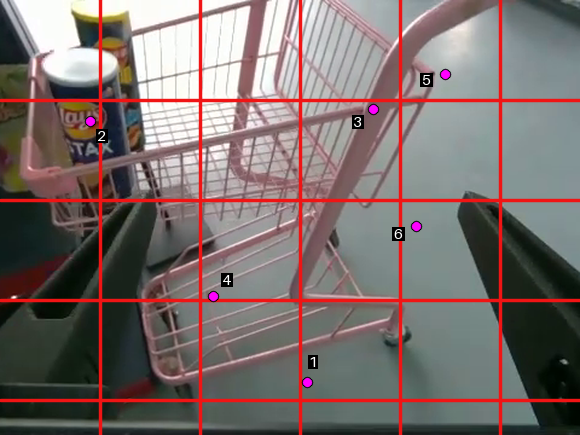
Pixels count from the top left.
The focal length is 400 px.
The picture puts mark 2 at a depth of 39.9 cm.
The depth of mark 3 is 43.4 cm.
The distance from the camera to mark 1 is 98.0 cm.
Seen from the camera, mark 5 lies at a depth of 197.0 cm.
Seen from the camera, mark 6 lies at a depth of 132.8 cm.
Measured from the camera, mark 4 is 107.3 cm away.
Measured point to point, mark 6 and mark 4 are 70.0 cm apart.
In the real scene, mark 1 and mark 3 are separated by 75.9 cm, point to point.
